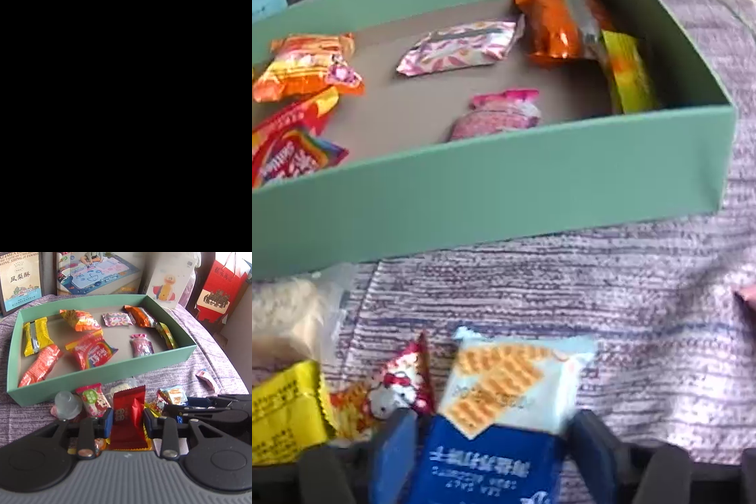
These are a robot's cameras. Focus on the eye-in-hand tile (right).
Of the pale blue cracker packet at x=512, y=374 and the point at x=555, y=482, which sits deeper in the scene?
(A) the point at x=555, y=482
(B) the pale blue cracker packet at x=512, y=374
B
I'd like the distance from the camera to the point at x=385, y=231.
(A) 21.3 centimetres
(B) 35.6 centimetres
A
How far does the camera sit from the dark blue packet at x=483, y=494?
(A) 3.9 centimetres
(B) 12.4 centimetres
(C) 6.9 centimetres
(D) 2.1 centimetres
B
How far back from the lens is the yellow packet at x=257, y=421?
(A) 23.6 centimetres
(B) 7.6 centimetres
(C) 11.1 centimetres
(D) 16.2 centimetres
D
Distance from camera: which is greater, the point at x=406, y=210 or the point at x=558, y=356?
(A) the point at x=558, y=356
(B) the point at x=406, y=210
B
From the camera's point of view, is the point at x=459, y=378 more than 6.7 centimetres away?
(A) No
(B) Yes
B
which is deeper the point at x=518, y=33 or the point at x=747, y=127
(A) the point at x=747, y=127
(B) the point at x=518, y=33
B
